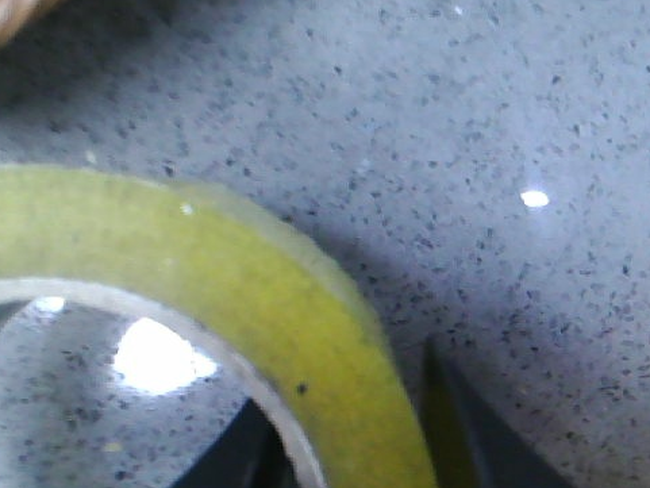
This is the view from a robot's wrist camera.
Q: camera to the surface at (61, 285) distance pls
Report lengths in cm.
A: About 9.0 cm
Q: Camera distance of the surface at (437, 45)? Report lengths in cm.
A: About 20.2 cm
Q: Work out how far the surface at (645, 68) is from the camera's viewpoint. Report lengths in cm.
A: About 20.6 cm
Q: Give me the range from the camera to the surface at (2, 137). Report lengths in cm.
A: About 19.2 cm
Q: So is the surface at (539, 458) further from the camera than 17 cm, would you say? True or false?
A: False
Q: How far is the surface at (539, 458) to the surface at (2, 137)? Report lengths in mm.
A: About 170 mm
